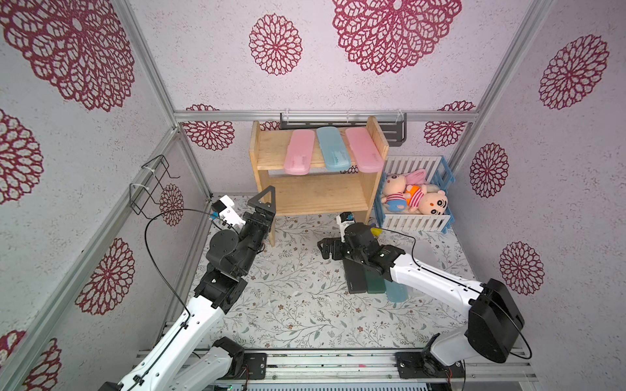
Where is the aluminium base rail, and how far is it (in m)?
(404, 370), 0.741 m
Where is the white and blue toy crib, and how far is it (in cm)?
(439, 177), 115.4 cm
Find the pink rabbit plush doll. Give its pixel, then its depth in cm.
(394, 199), 107.0 cm
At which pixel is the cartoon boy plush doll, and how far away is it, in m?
(419, 201), 1.051 m
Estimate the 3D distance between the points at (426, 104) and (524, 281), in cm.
70.7
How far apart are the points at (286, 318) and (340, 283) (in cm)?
24.1
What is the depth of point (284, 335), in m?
0.822
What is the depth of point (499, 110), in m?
0.885
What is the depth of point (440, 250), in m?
1.034
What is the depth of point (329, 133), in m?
0.805
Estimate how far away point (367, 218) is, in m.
0.942
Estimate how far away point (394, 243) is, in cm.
105.4
